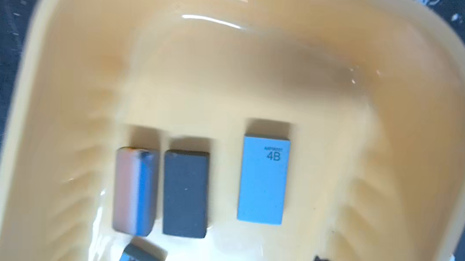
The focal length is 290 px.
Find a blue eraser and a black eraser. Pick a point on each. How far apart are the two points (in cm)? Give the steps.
Blue eraser: at (265, 152), depth ≈ 15.5 cm
Black eraser: at (186, 165), depth ≈ 16.0 cm
Offset in the image plane ≈ 4.3 cm
Depth offset = 16.0 − 15.5 = 0.5 cm
Total distance = √(offset in the image plane² + depth offset²) = √(4.3² + 0.5²) = 4.3 cm
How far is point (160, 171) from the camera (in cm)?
17.0
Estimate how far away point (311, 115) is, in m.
0.161
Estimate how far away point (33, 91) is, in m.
0.108
